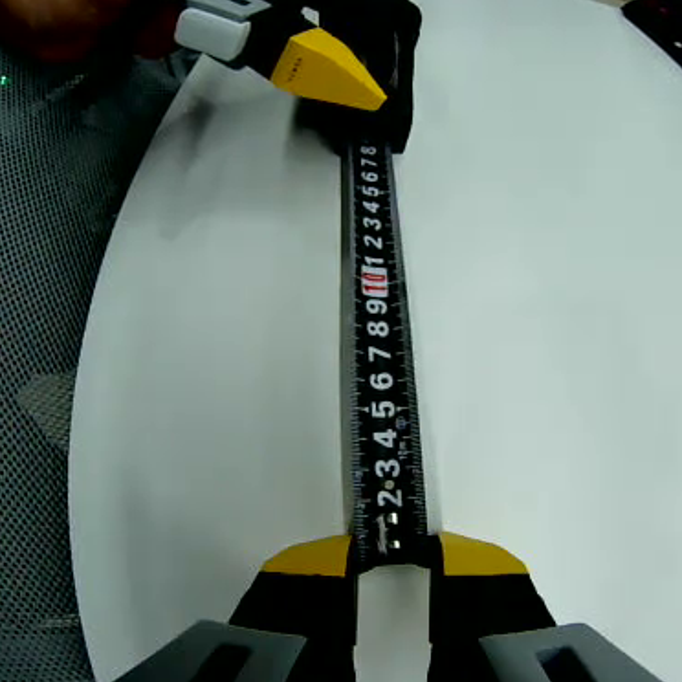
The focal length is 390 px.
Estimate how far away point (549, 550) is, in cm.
12.4
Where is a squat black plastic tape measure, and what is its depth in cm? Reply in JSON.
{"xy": [387, 516], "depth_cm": 10.8}
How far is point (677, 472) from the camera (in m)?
0.132
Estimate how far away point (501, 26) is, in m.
0.258
